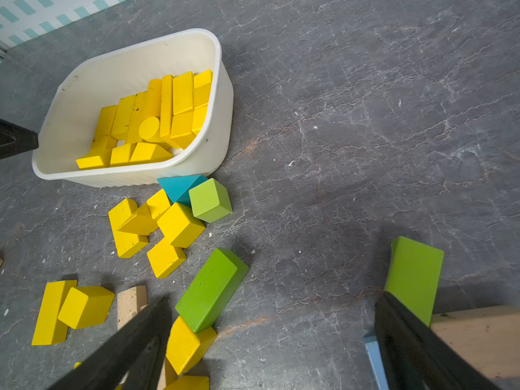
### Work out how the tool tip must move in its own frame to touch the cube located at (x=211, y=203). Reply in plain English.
In the end effector's own frame, reaching the cube located at (x=211, y=203) takes a move of 5.9 cm to the left, 2.1 cm down and 12.3 cm forward.

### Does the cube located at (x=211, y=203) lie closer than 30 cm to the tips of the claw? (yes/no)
yes

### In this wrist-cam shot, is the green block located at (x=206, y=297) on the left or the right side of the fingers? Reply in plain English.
The answer is left.

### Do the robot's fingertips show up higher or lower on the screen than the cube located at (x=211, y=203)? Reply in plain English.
The robot's fingertips are lower in the camera image.

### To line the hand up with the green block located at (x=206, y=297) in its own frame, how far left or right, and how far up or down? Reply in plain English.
You'd move 5.6 cm to the left and 7.6 cm down.

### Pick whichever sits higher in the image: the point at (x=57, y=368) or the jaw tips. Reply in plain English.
In the image, the jaw tips appear higher than the point at (x=57, y=368).

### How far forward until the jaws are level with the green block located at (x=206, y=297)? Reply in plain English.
6.8 cm along the approach axis.

